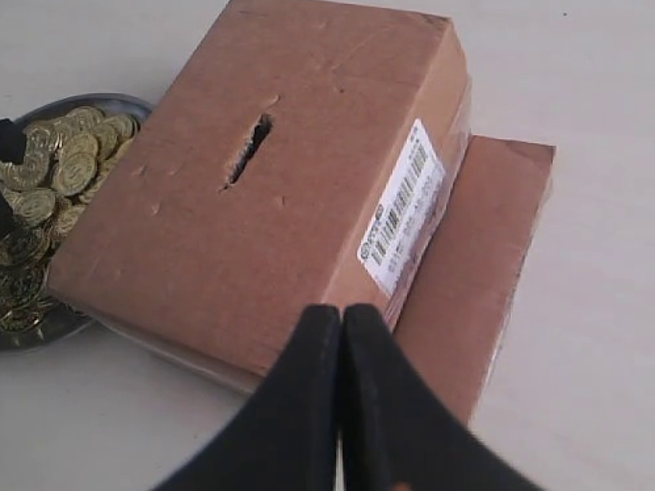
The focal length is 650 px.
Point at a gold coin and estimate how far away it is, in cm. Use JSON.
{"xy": [75, 171], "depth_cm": 46.4}
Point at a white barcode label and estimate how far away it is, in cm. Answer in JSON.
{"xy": [414, 184], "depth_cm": 30.8}
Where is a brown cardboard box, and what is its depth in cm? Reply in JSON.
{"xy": [309, 126], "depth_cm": 30.4}
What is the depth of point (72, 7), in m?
0.595
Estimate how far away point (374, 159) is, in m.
0.285
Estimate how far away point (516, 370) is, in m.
0.325
